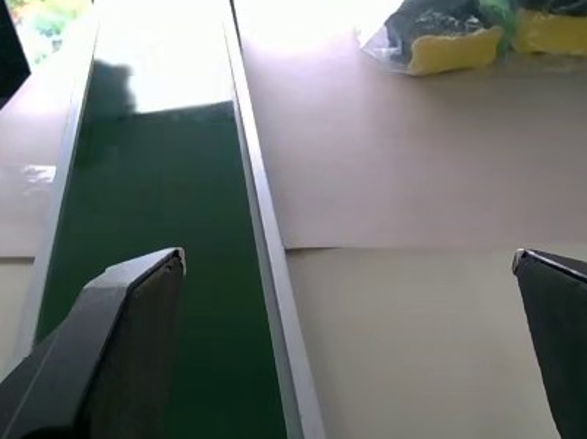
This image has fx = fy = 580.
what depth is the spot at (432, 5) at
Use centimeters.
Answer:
41.5
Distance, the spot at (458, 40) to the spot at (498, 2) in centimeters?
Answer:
4.2
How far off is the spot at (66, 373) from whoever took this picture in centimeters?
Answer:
6.4
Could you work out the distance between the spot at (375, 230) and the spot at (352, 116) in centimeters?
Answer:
12.2
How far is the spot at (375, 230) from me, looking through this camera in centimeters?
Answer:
29.7
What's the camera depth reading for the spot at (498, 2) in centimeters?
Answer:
41.9
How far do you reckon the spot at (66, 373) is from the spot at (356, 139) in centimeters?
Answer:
31.9
